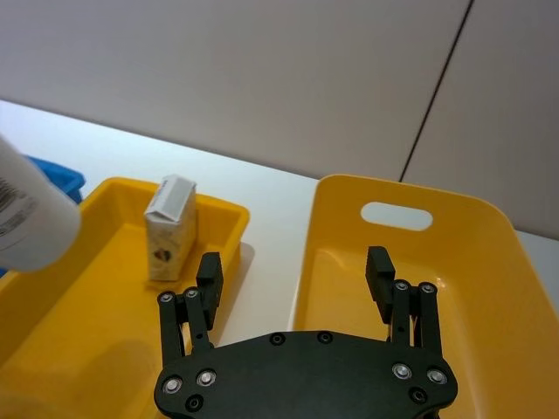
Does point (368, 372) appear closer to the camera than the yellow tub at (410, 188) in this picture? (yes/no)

yes

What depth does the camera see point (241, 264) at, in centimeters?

42.0 centimeters

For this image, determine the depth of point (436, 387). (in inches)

3.9 inches

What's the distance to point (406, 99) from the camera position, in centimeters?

45.0 centimeters

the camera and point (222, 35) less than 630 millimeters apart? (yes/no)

yes

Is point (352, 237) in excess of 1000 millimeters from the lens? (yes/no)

no

